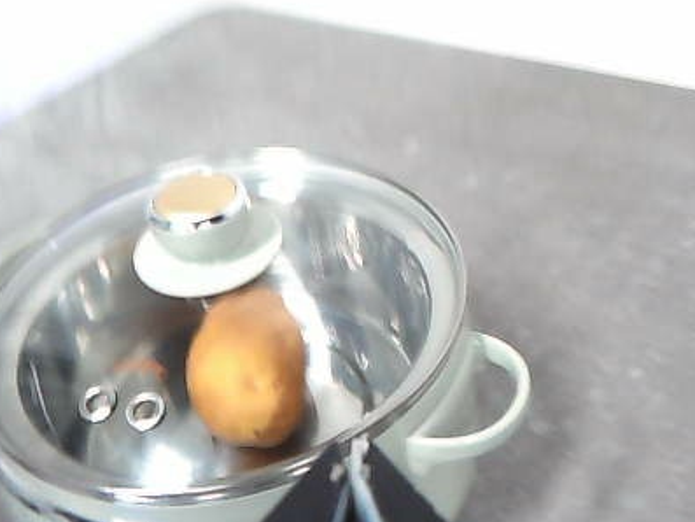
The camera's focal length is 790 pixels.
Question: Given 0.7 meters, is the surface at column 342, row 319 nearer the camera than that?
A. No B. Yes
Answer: B

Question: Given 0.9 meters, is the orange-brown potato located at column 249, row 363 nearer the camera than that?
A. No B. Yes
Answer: B

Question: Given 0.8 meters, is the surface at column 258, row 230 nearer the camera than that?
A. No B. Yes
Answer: B

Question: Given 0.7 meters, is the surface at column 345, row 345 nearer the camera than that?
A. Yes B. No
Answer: A

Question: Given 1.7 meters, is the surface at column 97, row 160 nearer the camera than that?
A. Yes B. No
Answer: A

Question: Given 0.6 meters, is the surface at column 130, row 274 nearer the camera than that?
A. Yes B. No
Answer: A

